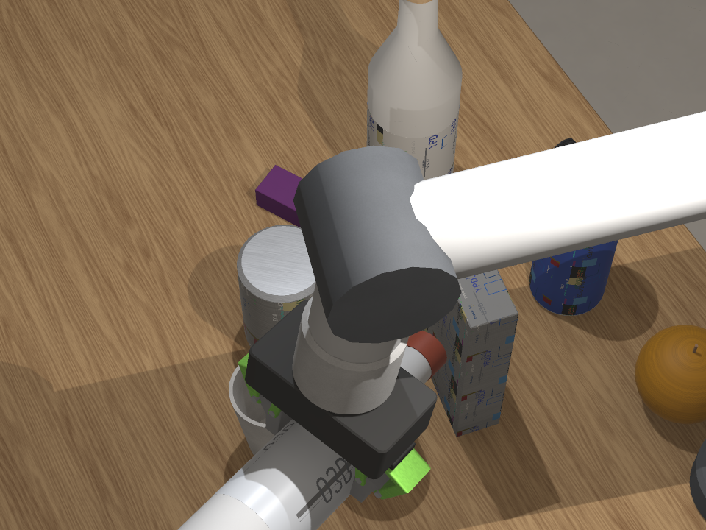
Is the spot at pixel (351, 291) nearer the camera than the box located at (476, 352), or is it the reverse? the spot at pixel (351, 291)
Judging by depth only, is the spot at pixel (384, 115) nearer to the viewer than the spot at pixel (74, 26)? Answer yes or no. yes
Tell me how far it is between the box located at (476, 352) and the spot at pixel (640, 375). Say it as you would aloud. seventeen centimetres
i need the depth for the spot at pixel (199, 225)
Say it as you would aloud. one hundred thirty-five centimetres
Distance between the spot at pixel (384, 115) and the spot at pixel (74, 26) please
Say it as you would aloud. forty-two centimetres
